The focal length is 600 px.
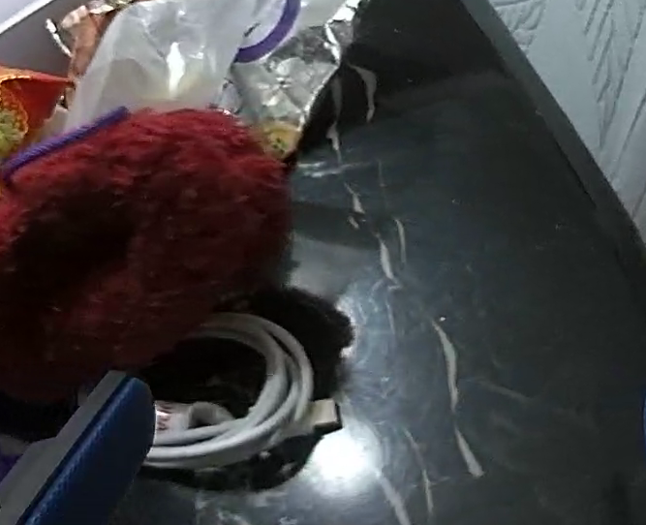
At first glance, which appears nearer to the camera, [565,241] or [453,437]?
[453,437]

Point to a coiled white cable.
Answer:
(239,390)

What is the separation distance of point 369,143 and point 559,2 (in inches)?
8.41

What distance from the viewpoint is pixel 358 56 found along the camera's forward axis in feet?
0.84

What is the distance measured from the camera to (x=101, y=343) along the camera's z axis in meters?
0.14

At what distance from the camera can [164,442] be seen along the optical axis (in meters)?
0.15

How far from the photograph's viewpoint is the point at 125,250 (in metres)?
0.14

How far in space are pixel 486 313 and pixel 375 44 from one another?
0.491 feet

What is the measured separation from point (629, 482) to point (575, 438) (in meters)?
0.02

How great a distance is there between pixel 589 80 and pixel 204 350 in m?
0.27

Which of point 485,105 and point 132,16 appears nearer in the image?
point 132,16

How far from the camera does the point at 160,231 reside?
133 millimetres

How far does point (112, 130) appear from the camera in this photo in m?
0.13

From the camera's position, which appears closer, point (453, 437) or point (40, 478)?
point (40, 478)

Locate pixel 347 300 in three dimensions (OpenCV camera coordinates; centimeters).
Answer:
(0.7, 1.2, 18.0)

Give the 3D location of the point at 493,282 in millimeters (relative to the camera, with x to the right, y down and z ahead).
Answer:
(49, 6, 169)

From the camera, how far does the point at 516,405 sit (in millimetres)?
146

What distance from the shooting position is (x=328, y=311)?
0.18m
